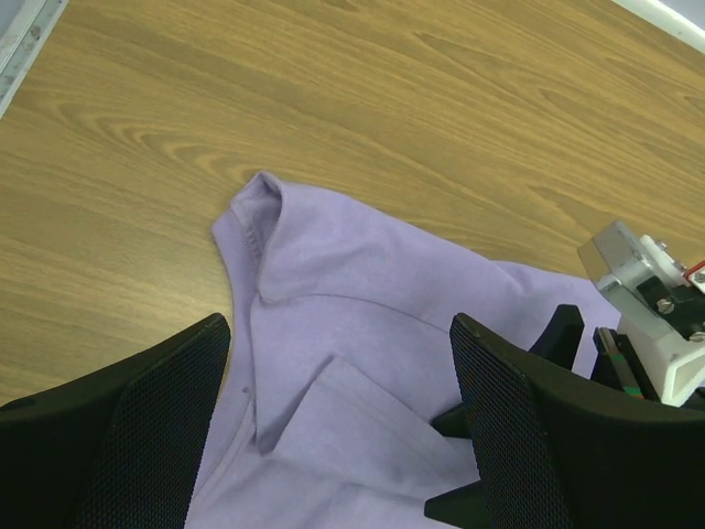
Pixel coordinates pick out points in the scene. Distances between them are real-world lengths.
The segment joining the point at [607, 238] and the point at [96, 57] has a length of 12.7 inches.
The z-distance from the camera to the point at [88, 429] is 2.9 inches.
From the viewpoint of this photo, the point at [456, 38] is 14.3 inches away.
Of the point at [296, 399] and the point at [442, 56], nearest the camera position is the point at [296, 399].
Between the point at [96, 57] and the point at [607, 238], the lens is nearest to the point at [607, 238].
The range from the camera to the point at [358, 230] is 11.7 inches.
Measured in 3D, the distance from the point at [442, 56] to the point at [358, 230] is 6.9 inches.
